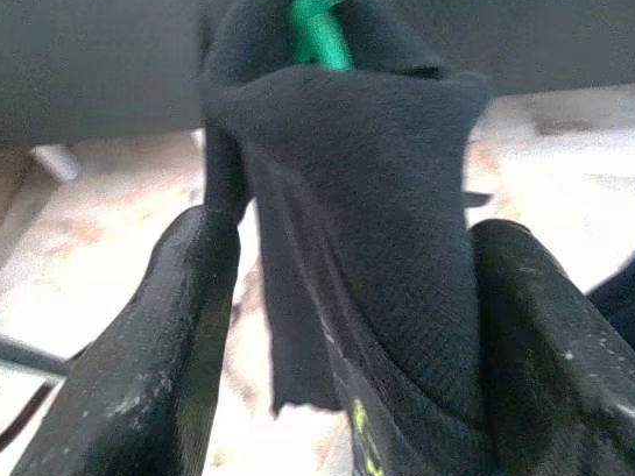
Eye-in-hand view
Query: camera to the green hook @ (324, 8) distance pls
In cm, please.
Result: 9.1 cm
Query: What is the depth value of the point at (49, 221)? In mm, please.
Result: 1092 mm
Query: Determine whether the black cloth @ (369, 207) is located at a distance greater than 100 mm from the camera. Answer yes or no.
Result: no
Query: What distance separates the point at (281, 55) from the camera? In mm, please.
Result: 93 mm
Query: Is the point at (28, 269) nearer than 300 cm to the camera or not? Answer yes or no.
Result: yes
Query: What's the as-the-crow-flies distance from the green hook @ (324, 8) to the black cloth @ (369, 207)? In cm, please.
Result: 4.8 cm
